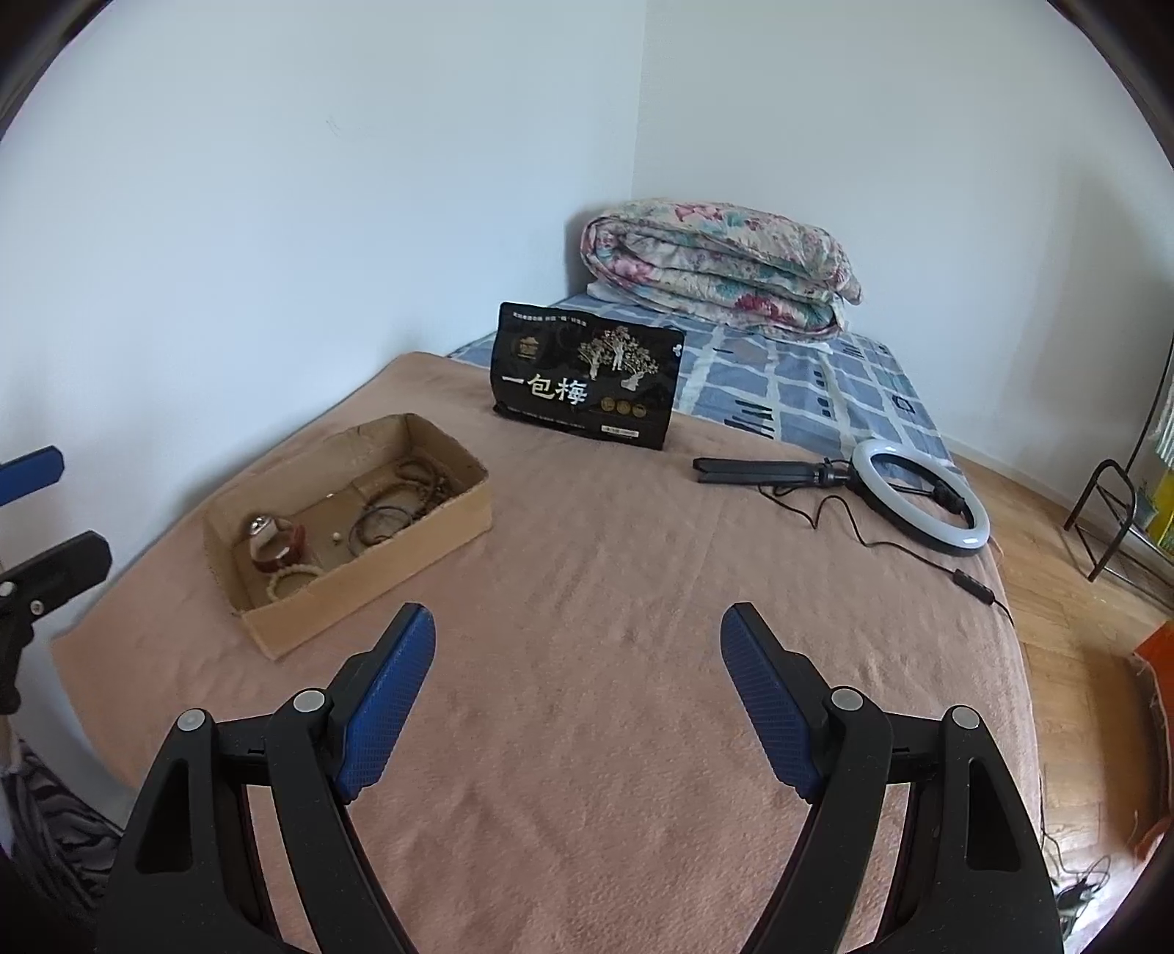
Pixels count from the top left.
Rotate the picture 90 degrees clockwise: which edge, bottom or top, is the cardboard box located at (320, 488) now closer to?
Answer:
Top.
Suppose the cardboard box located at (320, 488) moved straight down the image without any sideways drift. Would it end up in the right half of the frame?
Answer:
No.
